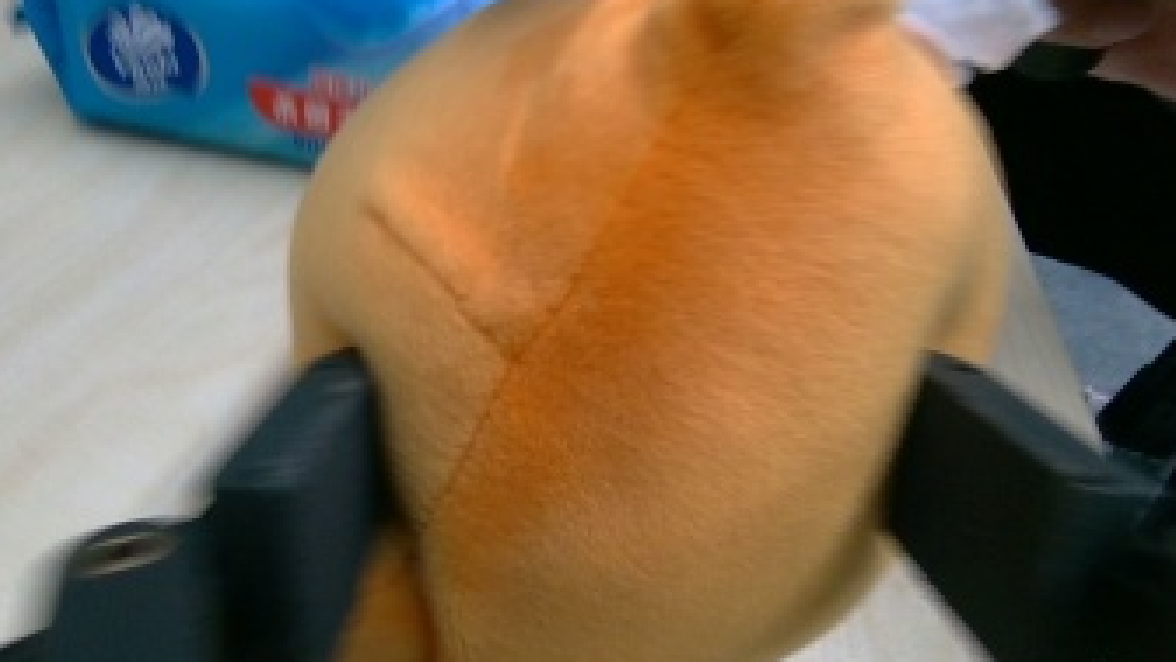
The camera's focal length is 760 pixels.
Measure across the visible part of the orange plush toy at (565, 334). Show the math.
Actual span ≈ 9.1 cm
Edges: (301, 355), (1002, 300)
Span in the image = sqrt((1002 - 301)^2 + (355 - 300)^2) = 703 px
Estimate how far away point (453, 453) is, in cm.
7.9
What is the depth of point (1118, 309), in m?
1.550
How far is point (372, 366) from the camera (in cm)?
8.5
